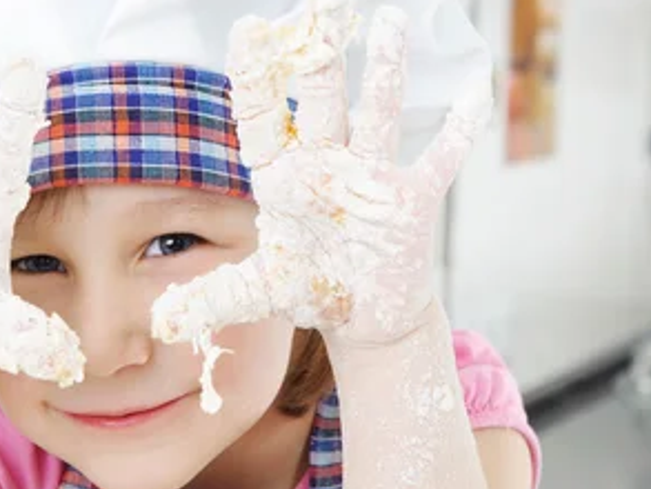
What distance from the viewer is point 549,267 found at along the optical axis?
2.23m

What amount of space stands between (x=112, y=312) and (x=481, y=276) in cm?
131

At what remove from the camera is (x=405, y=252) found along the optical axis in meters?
0.64

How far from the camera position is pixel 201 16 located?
2.49 feet

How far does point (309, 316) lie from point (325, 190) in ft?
0.16

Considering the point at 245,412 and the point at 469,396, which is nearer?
the point at 245,412

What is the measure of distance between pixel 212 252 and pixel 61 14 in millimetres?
119

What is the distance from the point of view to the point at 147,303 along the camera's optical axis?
730mm

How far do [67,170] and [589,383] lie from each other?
1756mm

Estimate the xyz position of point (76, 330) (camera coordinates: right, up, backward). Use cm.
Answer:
(-10, -3, -71)

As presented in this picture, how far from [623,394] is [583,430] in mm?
208

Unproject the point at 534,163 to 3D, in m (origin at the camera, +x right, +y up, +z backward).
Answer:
(0.25, 0.10, -2.14)

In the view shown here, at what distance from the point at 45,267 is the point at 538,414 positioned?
1.55 m

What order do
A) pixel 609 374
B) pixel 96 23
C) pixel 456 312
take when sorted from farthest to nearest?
pixel 609 374 → pixel 456 312 → pixel 96 23

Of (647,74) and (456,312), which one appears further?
(647,74)

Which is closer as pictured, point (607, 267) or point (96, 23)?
point (96, 23)

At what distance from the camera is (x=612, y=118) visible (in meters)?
2.44

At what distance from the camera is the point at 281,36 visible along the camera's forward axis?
0.61m

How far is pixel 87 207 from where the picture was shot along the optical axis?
730 millimetres

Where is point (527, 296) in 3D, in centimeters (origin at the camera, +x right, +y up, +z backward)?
(25, -6, -216)

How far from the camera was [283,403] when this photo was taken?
0.93 metres

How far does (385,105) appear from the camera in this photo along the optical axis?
0.63 m

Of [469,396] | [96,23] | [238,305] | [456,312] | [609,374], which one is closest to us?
[238,305]
